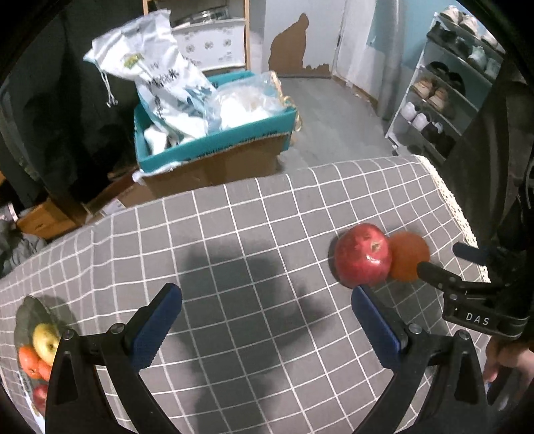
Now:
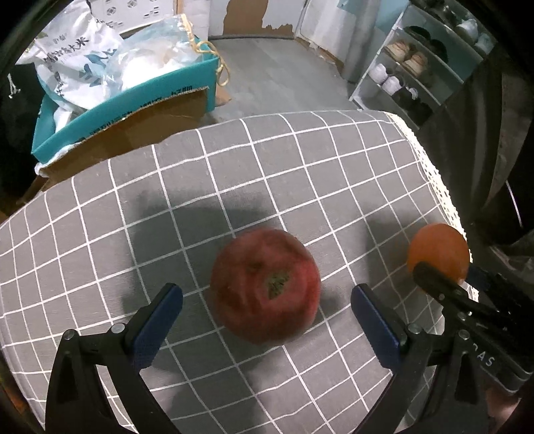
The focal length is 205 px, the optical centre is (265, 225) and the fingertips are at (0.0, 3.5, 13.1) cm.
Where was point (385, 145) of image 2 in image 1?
[415, 179]
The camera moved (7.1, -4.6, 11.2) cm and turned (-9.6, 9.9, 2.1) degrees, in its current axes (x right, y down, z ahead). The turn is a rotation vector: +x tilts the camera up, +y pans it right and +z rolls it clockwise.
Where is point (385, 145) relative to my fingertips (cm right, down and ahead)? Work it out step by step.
In image 1: (415, 179)
Lens distortion: too large to triangulate
Estimated depth ≈ 20.2 cm
Right of the camera ≈ 14.4 cm
Down from the camera ≈ -9.7 cm
From the fingertips = (right, down, depth) - fingertips = (14.4, -9.7, 20.2) - (0.0, 3.5, 13.1) = (14.4, -13.2, 7.1) cm
Between the fingers? no
